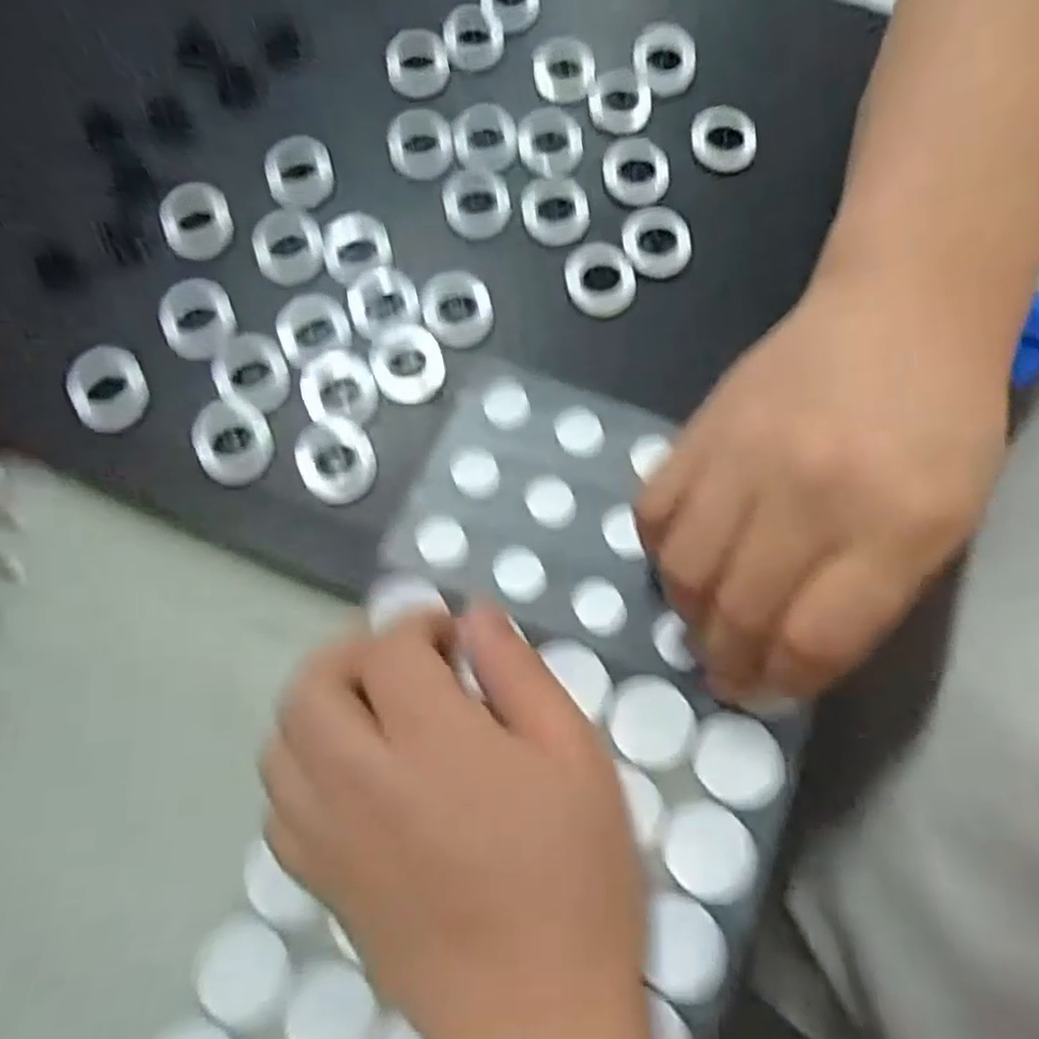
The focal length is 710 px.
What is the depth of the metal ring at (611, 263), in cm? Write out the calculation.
Opposite edges: (600, 242), (600, 319)
Real size ≈ 3.2 cm
Size in pixels = 319 - 242 = 77 px
Distance = focal length · real size / size in pixels = 710 · 3.2 / 77 = 29.5 cm
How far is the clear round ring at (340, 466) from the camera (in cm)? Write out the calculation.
Opposite edges: (335, 416), (335, 505)
Real size ≈ 3.4 cm
Size in pixels = 505 - 416 = 89 px
Distance = focal length · real size / size in pixels = 710 · 3.4 / 89 = 27.1 cm
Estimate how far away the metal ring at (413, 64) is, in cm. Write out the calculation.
Opposite edges: (417, 29), (417, 99)
Real size ≈ 3.3 cm
Size in pixels = 99 - 29 = 70 px
Distance = focal length · real size / size in pixels = 710 · 3.3 / 70 = 33.5 cm
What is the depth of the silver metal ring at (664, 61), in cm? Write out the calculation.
Opposite edges: (663, 23), (663, 98)
Real size ≈ 3.5 cm
Size in pixels = 98 - 23 = 75 px
Distance = focal length · real size / size in pixels = 710 · 3.5 / 75 = 33.1 cm
